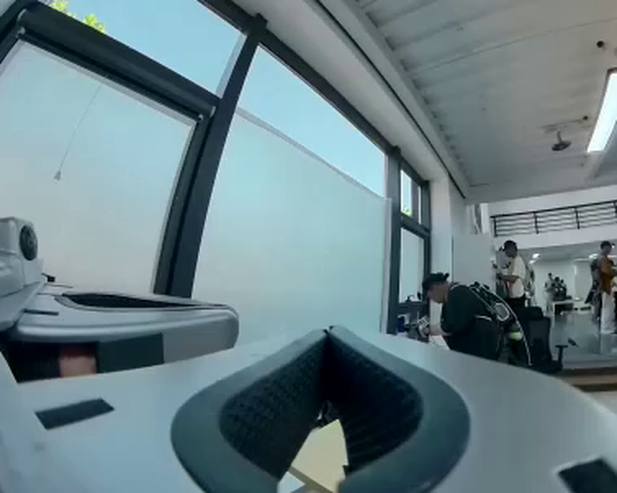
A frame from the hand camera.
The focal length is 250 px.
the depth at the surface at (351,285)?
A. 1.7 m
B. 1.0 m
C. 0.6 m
A. 1.7 m
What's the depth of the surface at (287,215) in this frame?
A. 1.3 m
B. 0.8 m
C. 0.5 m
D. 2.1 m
A. 1.3 m
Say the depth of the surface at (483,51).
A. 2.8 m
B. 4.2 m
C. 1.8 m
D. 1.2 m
D. 1.2 m
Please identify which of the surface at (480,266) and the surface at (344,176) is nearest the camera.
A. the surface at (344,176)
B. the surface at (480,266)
A. the surface at (344,176)
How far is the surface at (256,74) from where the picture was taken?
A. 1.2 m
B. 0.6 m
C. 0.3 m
A. 1.2 m
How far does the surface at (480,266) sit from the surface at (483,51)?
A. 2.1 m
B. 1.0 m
A. 2.1 m
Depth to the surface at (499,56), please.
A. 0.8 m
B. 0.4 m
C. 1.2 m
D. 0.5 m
C. 1.2 m
